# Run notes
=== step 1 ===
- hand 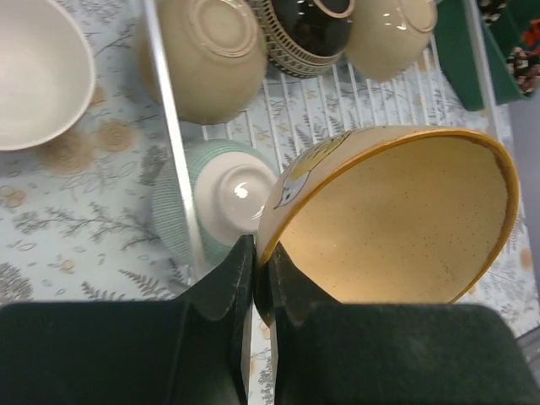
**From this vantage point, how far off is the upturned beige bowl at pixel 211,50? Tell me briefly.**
0.23 m.

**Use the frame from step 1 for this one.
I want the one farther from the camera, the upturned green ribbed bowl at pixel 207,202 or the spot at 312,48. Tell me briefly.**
The spot at 312,48 is the more distant one.

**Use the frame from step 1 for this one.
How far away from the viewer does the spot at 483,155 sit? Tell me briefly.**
I'd estimate 0.12 m.

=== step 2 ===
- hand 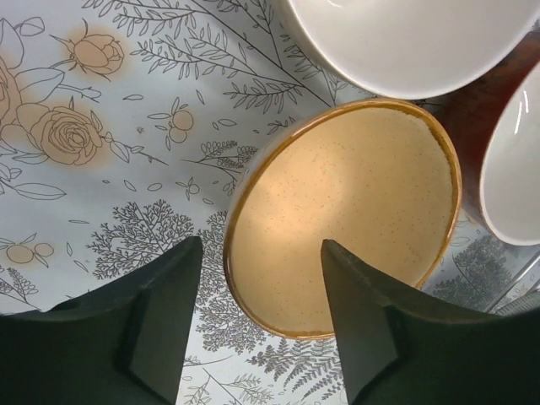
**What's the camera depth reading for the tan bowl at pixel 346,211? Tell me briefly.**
Somewhere near 0.19 m.

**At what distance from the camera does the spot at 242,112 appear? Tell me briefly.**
Approximately 0.17 m.

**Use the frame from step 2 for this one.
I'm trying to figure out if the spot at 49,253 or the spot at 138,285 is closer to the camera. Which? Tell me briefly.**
The spot at 138,285 sits closer.

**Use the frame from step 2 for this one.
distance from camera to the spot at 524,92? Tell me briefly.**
Maybe 0.20 m.

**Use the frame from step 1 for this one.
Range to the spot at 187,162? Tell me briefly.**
Close to 0.24 m.

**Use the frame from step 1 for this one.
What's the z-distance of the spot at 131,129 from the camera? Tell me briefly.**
0.30 m.

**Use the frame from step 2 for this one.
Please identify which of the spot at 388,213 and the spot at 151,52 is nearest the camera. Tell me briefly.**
The spot at 151,52 is closest.

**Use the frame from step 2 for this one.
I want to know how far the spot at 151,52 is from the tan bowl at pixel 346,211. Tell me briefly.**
Approximately 0.13 m.

